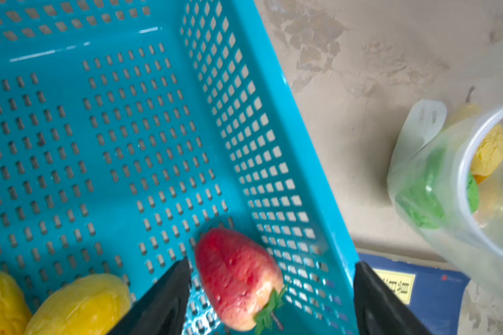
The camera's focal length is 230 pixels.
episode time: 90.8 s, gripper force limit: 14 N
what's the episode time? 90.8 s
how to center the jaws on the red strawberry seen at (238, 278)? left or right, up or down, how much
In centimeters, please. 2.3 cm left, 7.3 cm down
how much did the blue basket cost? Can't tell the price from a photo.
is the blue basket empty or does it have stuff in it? has stuff in it
Estimate how much forward motion is left before the fingertips draw level with the red strawberry seen at (238, 278). In centimeters, please. 5.0 cm
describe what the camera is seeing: A wrist or gripper camera looks down into a blue perforated basket holding a strawberry and some yellow items, with a translucent container on the surface beside it and dark gripper fingers at the bottom edge.
